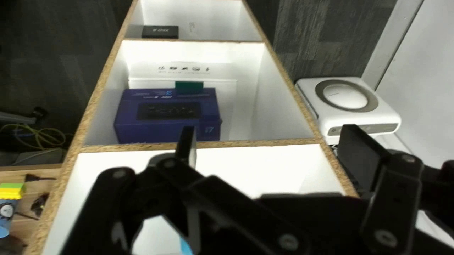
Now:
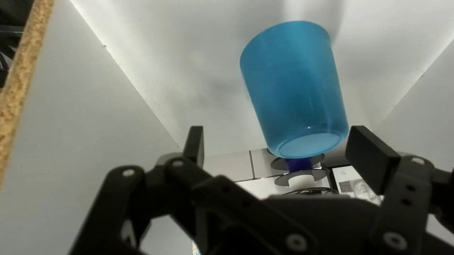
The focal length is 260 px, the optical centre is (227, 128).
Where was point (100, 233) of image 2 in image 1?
on the gripper
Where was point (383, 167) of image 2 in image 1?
on the gripper
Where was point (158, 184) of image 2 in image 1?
on the gripper
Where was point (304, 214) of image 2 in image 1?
on the gripper
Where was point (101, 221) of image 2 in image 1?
on the gripper
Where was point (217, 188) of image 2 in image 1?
on the gripper
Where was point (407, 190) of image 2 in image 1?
on the gripper
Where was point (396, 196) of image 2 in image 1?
on the gripper
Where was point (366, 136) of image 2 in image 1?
on the gripper
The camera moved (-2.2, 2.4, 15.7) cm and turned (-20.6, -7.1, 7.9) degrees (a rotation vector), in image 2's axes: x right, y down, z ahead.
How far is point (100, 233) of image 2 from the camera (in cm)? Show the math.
Match in image 1: it moves with the camera, so can't triangulate
Depth: about 7.6 cm
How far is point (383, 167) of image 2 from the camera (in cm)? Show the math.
Match in image 1: it moves with the camera, so can't triangulate
Depth: about 11.7 cm
